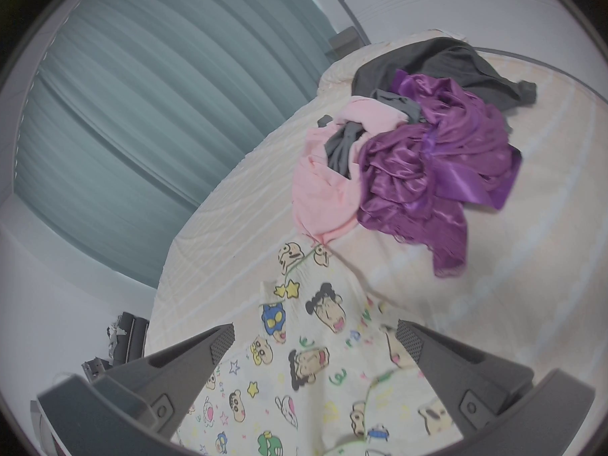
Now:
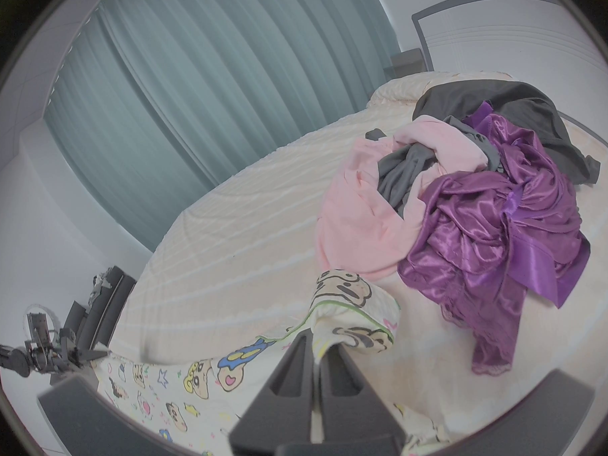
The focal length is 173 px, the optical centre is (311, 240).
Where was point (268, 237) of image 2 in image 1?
[258, 231]
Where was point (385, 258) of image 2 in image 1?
[346, 214]
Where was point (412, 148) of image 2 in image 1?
[347, 126]
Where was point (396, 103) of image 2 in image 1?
[341, 85]
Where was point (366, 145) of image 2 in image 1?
[315, 133]
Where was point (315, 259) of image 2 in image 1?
[299, 233]
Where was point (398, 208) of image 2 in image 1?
[347, 175]
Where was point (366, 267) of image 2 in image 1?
[334, 225]
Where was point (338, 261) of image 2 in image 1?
[313, 228]
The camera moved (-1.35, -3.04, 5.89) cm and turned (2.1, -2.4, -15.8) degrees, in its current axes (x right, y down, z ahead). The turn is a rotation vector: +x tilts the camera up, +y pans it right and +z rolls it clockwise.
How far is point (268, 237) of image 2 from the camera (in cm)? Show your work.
Same point in image 1: (258, 231)
Lens distortion: small
Without the rotation = (258, 231) rotated by (-2.1, 2.4, 15.8) degrees = (269, 224)
Disparity in y = 224 − 237 = -13 px
Pixels from centre = 224 − 240 = -16 px
Depth = (focal length × move down − pixels from centre × move ahead) / disparity = (173 × (-3.04) − (-16) × 5.89) / (-13) = (-525.92 − (-94.24)) / (-13) = -431.68 / (-13) = 33.2 cm
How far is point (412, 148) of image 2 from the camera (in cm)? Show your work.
Same point in image 1: (347, 126)
Lens distortion: too large to triangulate
Depth by eye ≈ 17.2 cm
